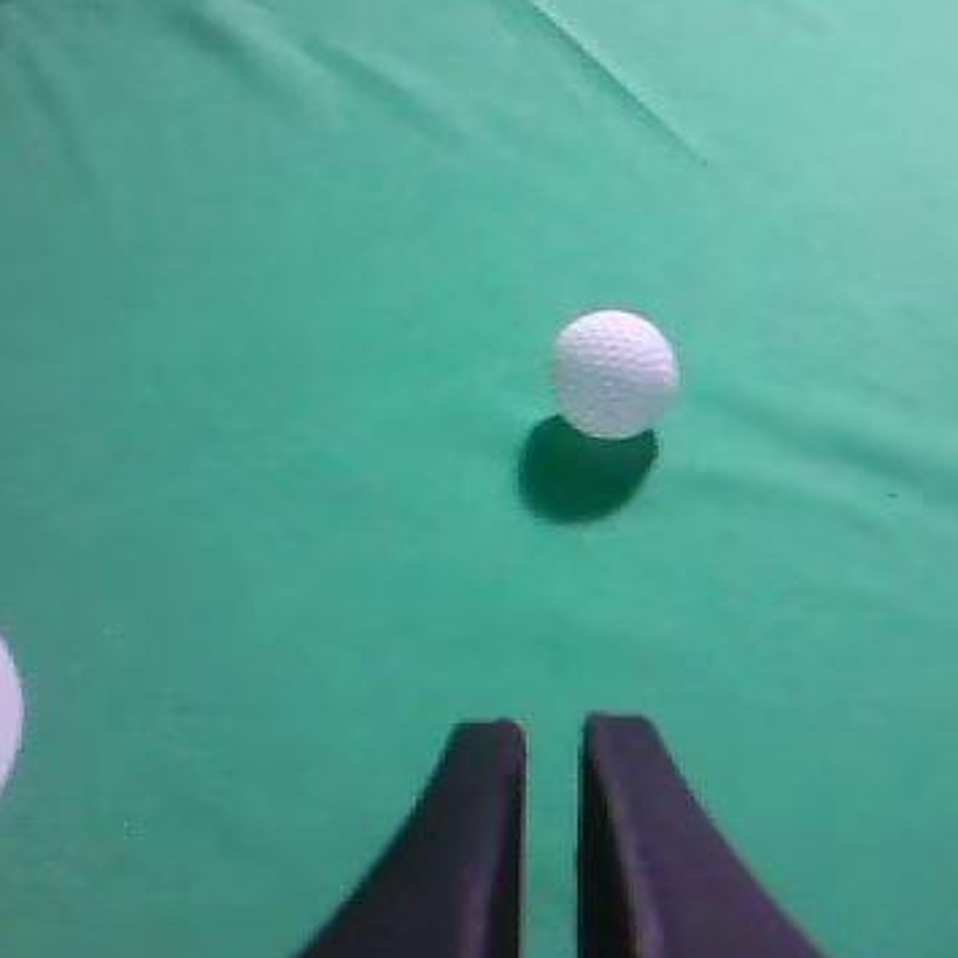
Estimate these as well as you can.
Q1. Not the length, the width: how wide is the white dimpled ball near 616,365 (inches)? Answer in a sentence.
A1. From the image, the width of the white dimpled ball near 616,365 is estimated at 1.5 inches.

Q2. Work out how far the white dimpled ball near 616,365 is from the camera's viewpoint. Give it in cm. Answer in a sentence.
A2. The distance between the lens and the white dimpled ball near 616,365 is 39.3 centimeters.

